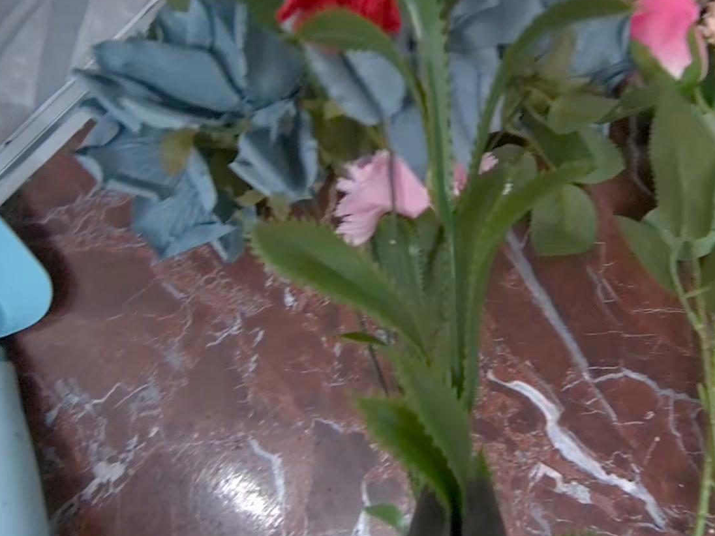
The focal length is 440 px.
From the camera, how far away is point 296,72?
0.609ft

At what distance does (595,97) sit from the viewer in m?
0.20

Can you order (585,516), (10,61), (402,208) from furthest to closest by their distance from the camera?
1. (10,61)
2. (585,516)
3. (402,208)

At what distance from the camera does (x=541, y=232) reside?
23.3cm

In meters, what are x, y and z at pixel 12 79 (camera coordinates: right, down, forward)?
(-0.202, -0.108, 0.318)

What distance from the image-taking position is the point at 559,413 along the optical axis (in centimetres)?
23.0

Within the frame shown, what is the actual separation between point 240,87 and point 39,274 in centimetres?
15.2

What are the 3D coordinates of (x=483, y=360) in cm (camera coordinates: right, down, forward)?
(7.2, 4.9, 23.8)

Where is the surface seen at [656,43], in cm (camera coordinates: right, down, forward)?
(15.0, -10.7, 19.1)

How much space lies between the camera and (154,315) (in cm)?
26.4

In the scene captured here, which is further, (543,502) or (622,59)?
(543,502)

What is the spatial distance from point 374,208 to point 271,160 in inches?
1.64

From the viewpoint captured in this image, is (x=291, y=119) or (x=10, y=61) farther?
(x=10, y=61)

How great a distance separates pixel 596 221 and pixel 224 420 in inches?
8.72

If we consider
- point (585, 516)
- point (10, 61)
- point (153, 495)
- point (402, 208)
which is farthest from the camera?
point (10, 61)

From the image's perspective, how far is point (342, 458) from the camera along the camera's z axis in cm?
24.2

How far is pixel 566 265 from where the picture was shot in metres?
0.24

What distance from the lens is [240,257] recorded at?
0.859 ft

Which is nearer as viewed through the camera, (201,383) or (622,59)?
(622,59)

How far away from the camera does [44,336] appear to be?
269 mm

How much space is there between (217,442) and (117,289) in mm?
92

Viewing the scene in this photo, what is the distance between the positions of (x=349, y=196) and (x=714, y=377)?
0.21 m

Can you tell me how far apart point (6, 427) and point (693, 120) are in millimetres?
371
